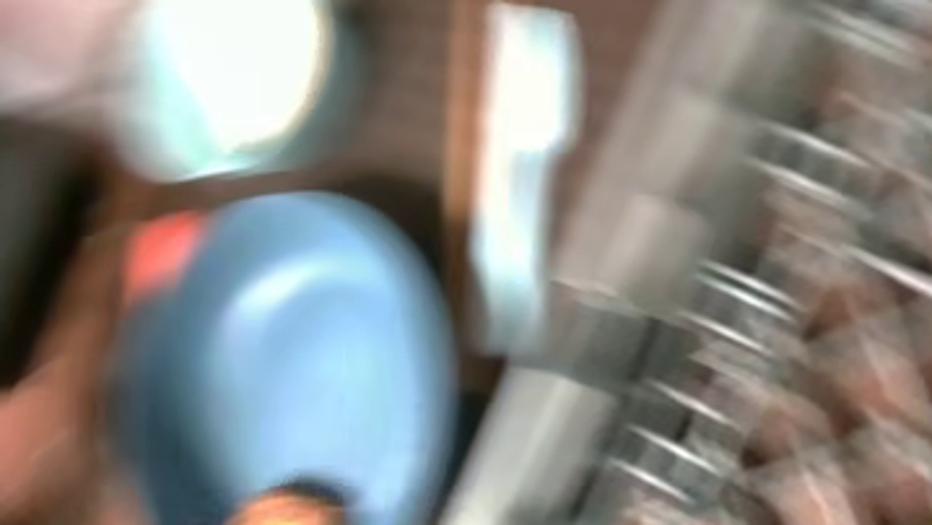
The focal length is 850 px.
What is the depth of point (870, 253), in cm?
32.0
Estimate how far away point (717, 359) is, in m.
0.342
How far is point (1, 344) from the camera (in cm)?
53.3
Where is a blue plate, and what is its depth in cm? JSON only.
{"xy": [284, 391], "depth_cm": 44.7}
